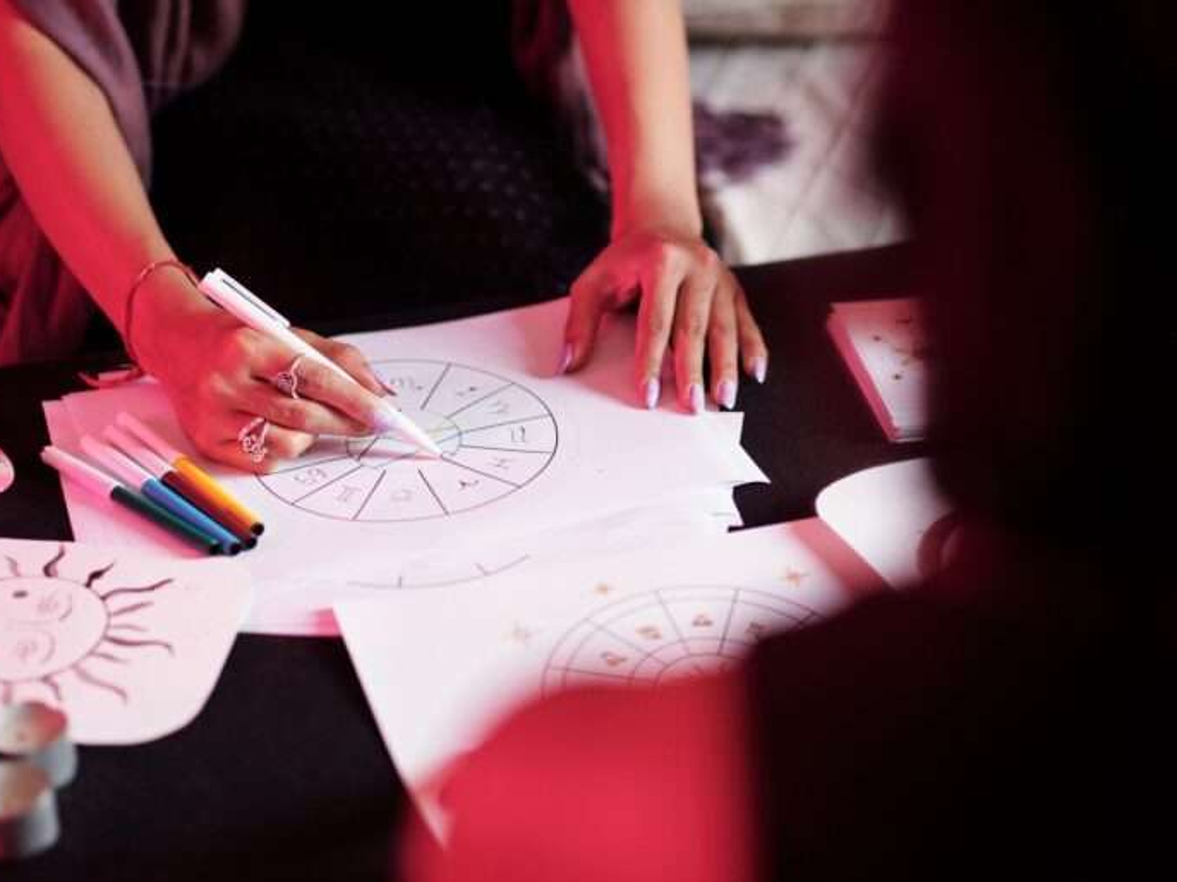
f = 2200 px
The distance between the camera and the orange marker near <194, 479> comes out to 954 mm.
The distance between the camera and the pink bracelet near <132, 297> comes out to 1084 mm.
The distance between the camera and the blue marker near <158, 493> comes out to 943 mm.
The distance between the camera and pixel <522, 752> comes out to 765 mm.
